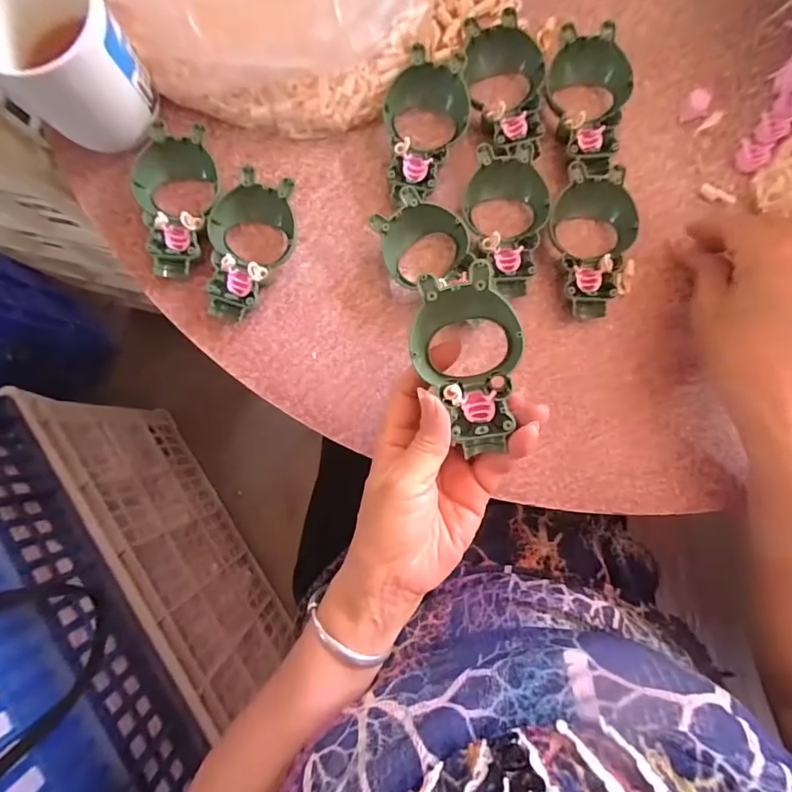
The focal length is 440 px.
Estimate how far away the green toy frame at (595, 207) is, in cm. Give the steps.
Edges: (569, 184), (604, 315)
True size ≈ 9.5 cm
Size in pixels = √((604 - 569)² + (315 - 184)²) = 136 px
Distance from the camera = focal length · true size / size in pixels = 440 · 9.5 / 136 = 30.7 cm
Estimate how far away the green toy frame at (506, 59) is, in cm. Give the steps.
Edges: (507, 9), (500, 156)
True size ≈ 10.5 cm
Size in pixels = √((507 - 500)² + (156 - 9)²) = 147 px
Distance from the camera = focal length · true size / size in pixels = 440 · 10.5 / 147 = 31.4 cm
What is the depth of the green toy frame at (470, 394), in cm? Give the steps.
Edges: (445, 279), (499, 452)
True size ≈ 9.9 cm
Size in pixels = √((499 - 445)² + (452 - 279)²) = 181 px
Distance from the camera = focal length · true size / size in pixels = 440 · 9.9 / 181 = 24.1 cm
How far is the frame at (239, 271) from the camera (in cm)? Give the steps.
Edges: (243, 168), (243, 317)
True size ≈ 10.6 cm
Size in pixels = 317 - 168 = 149 px
Distance from the camera = focal length · true size / size in pixels = 440 · 10.6 / 149 = 31.3 cm
